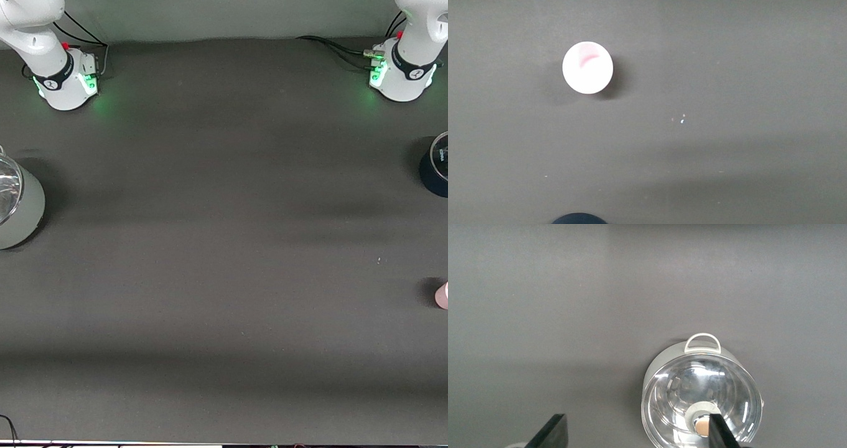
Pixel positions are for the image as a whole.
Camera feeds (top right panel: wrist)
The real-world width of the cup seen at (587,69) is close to 3.1 inches.
